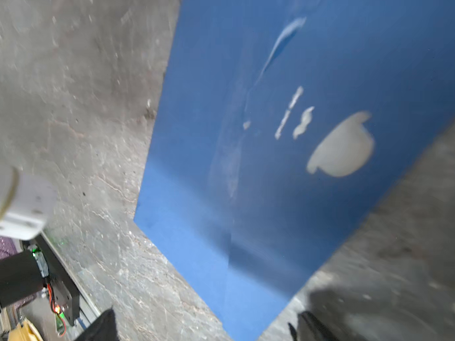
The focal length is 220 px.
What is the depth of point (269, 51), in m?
0.083
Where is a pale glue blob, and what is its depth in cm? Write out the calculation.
Pixel: (341, 146)
Endpoints: (329, 133), (362, 165)
Apparent span = sqrt((362 - 329)**2 + (165 - 133)**2) = 46 px
Physical span ~ 1.5 cm
Distance = focal length * physical span / apparent span = 220 * 1.5 / 46 = 7.2 cm
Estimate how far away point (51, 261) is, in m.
0.320
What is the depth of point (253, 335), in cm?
11.9
